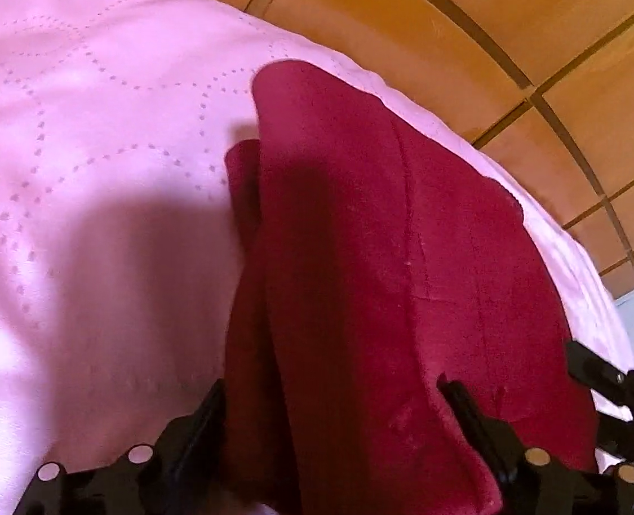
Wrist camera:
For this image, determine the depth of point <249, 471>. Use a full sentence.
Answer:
The distance from the camera to point <249, 471> is 3.4 in.
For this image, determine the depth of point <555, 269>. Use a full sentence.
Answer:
The distance from the camera to point <555, 269> is 14.5 in.
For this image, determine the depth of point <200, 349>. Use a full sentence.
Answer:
The distance from the camera to point <200, 349> is 4.2 in.
